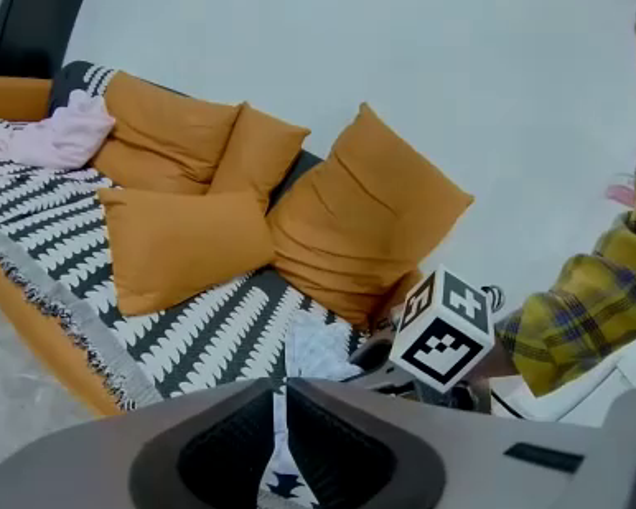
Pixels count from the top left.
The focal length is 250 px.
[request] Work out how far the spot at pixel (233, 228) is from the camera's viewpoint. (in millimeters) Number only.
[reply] 455
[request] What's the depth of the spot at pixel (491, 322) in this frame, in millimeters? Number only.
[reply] 199
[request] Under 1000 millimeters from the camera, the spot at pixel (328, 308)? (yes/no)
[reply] Yes.
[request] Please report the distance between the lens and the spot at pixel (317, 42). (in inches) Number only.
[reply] 24.3
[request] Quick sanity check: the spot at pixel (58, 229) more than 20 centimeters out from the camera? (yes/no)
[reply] Yes.
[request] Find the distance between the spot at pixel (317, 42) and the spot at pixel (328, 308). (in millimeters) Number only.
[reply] 766
